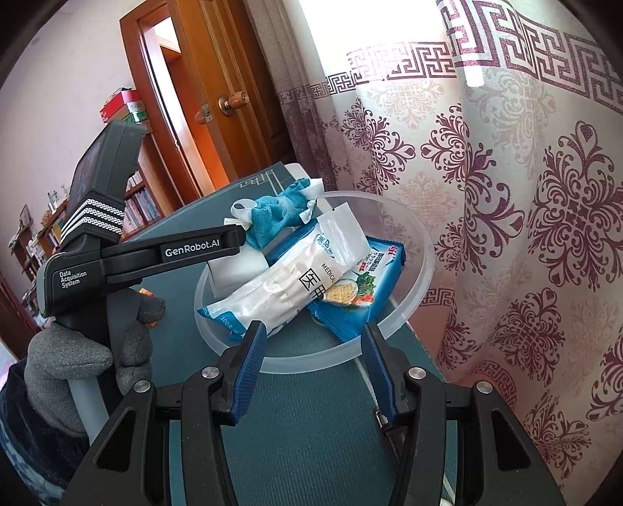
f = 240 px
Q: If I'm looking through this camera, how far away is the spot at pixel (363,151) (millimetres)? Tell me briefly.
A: Somewhere near 532 millimeters.
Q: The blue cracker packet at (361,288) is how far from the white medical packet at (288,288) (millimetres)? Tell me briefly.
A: Estimated: 54 millimeters.
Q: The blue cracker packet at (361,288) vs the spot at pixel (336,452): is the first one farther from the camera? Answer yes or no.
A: yes
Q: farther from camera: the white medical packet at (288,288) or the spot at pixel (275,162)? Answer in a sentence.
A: That would be the spot at pixel (275,162).
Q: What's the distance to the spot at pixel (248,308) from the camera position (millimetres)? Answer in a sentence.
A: Its depth is about 161 millimeters.
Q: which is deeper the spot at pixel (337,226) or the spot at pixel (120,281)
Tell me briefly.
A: The spot at pixel (337,226), by depth.
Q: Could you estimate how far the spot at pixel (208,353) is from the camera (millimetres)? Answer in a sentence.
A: It's roughly 198 millimeters from the lens.
